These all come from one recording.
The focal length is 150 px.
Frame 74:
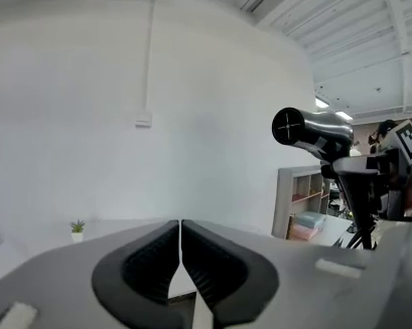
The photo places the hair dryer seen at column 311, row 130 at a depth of 18 centimetres.
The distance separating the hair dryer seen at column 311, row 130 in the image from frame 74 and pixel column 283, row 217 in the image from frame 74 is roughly 130 centimetres.
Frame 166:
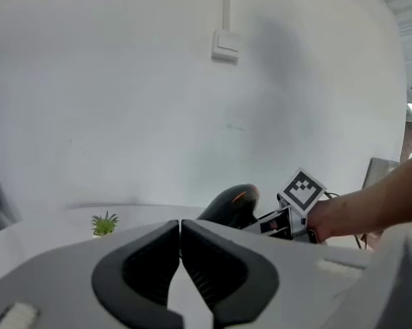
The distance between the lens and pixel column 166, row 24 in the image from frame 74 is 77 centimetres.
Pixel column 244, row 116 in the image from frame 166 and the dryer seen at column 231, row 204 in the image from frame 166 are 33 centimetres apart.
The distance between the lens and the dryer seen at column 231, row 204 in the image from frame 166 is 32 centimetres.
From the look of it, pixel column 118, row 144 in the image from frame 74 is 72 centimetres from the camera.
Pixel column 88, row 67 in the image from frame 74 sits 60 centimetres from the camera.
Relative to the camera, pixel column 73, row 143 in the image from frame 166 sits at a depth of 42 centimetres.
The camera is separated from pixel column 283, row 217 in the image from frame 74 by 124 centimetres.
